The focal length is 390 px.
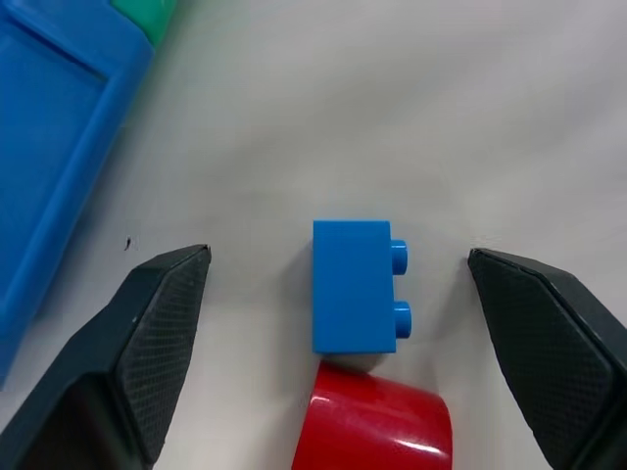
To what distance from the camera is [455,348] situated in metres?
0.098

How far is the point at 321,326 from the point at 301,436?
2.3 centimetres

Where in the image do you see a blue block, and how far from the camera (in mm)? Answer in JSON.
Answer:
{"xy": [349, 287], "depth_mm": 86}

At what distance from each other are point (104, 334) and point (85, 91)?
2.22 inches

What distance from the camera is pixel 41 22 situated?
7.9 centimetres

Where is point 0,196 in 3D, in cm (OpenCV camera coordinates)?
(-6.2, -0.8, 7.6)

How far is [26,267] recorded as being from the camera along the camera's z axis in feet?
0.258

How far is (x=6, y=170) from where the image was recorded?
7.6cm

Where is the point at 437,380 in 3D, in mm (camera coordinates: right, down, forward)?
(31, 36, 96)

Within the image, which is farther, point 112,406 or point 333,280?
point 333,280

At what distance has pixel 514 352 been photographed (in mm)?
78

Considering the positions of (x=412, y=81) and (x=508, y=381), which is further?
(x=412, y=81)

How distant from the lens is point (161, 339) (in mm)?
70

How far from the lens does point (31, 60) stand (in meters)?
0.079

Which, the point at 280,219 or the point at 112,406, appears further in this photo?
the point at 280,219

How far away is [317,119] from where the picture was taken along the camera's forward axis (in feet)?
0.366

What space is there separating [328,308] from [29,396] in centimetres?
5.4

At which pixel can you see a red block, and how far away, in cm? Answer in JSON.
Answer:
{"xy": [377, 427], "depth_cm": 8.1}

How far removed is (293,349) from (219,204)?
4.4 cm
